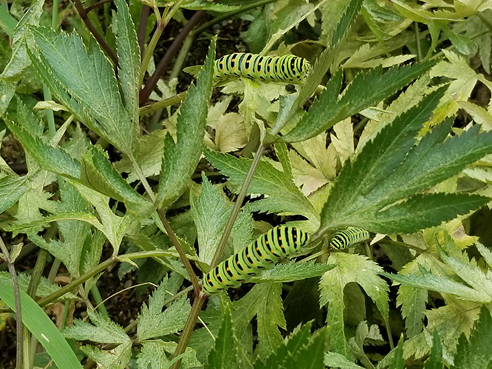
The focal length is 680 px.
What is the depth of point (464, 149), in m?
0.199
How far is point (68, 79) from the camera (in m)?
0.212
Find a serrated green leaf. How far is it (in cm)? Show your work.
Location: (187, 136)
Edges: (165, 206), (214, 39)
Span in pixels = √((214 - 165)² + (206 - 39)²) = 174 px
Physical span ≈ 5.3 cm
Depth = focal length × physical span / span in pixels = 680 × 5.3 / 174 = 20.7 cm
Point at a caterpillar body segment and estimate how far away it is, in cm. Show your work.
Location: (254, 257)
Edges: (203, 288), (304, 232)
Span in pixels = √((304 - 203)² + (288 - 232)²) = 115 px
Physical span ≈ 3.9 cm
Depth = focal length × physical span / span in pixels = 680 × 3.9 / 115 = 23.1 cm
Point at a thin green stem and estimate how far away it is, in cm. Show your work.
Location: (237, 206)
Edges: (210, 270), (262, 144)
Span in pixels = √((262 - 210)² + (270 - 144)²) = 136 px
Physical span ≈ 4.5 cm
Depth = focal length × physical span / span in pixels = 680 × 4.5 / 136 = 22.5 cm
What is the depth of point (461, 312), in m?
0.315
